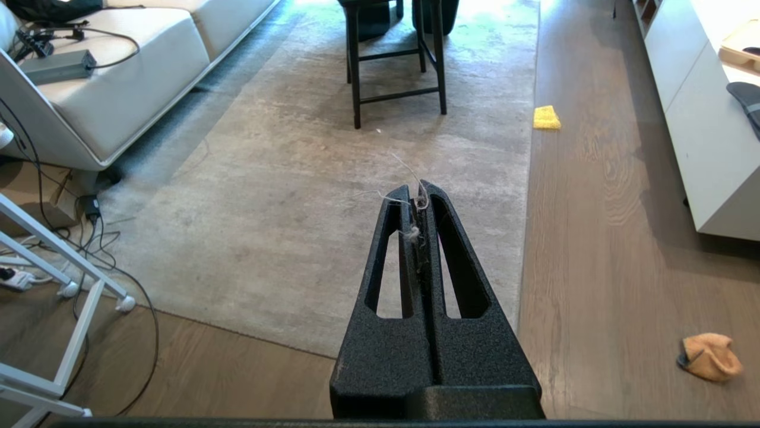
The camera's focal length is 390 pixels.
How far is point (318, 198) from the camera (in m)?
1.481
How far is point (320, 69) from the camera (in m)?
2.057
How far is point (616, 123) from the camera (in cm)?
163.0
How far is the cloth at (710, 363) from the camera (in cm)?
97.5
